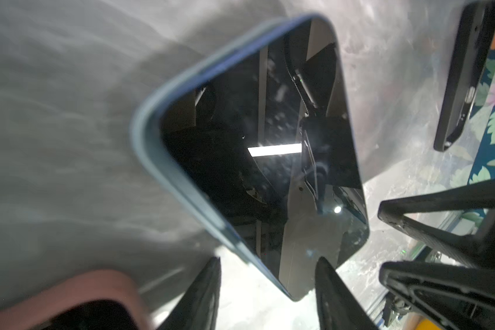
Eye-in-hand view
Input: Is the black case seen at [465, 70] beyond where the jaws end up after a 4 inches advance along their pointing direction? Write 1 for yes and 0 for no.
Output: 1
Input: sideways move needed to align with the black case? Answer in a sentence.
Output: The sideways correction needed to align the end effector with the black case is 8.7 inches to the right.
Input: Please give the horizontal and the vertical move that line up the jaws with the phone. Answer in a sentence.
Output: To face the phone head-on, the hand should translate 0.2 inches to the left and 2.0 inches up.
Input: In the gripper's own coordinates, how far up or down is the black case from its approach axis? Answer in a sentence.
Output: Looking through the wrist camera, the vertical separation between the gripper's forward line and the black case is 2.8 inches up.
